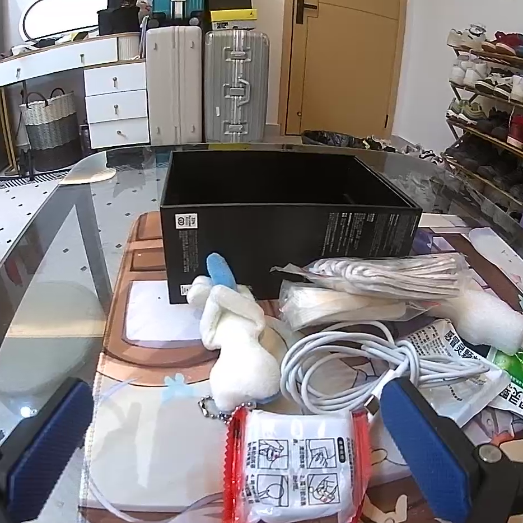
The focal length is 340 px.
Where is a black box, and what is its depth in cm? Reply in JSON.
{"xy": [266, 209], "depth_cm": 20.2}
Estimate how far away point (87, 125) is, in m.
1.761
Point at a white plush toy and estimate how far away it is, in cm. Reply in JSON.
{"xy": [232, 326], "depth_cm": 19.5}
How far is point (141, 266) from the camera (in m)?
0.273
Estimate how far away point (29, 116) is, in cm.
154.7
